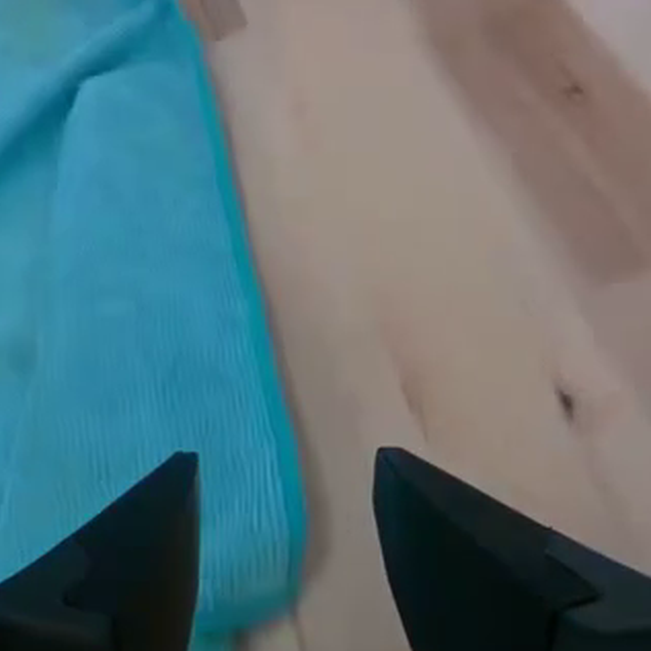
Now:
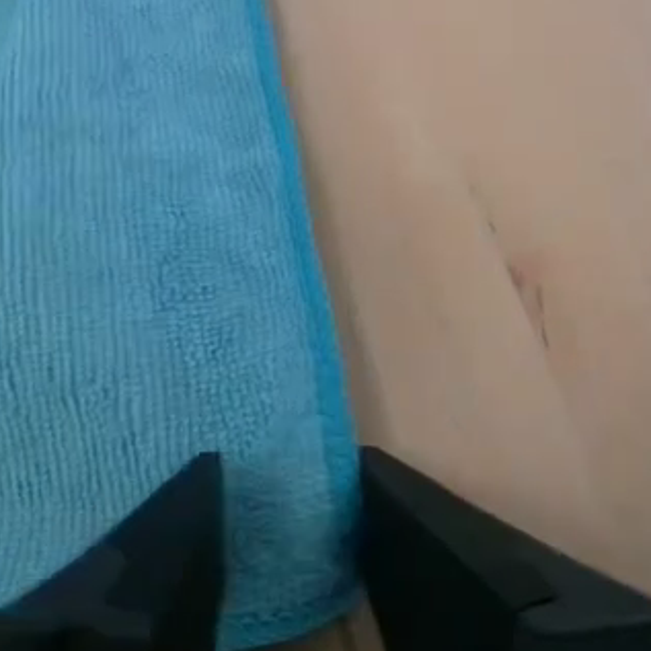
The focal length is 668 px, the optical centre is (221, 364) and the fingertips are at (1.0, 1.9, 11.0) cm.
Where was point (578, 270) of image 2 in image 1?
[445, 384]
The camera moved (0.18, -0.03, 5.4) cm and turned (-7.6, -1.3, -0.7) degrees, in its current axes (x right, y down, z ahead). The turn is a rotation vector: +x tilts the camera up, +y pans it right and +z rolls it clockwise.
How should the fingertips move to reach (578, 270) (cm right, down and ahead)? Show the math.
Same point in image 1: (445, 384)
Lens distortion: small
Corrected for the turn = (445, 384) rotated by (7.6, 1.3, 0.7) degrees = (463, 298)
Shift in x = 463 − 578 = -115 px
Pixels from centre = 463 − 221 = 242 px
Depth = (focal length × move right − pixels from centre × move ahead) ÷ shift = (668 × 0.18 − 242 × 5.4) ÷ (-115) = (120.24 − 1306.8) ÷ (-115) = -1186.56 ÷ (-115) = 10.3 cm
Right of the camera = (x − centre x) × depth ÷ focal length = (578 − 221) × 10.3 ÷ 668 = 5.5 cm
Down from the camera = (y − centre y) × depth ÷ focal length = (270 − 364) × 10.3 ÷ 668 = -1.4 cm
Offset = (right, down, depth) − fingertips = (5.5, -1.4, 10.3) − (1.0, 1.9, 11.0) = (4.5, -3.3, -0.7) cm
Between the fingers? no
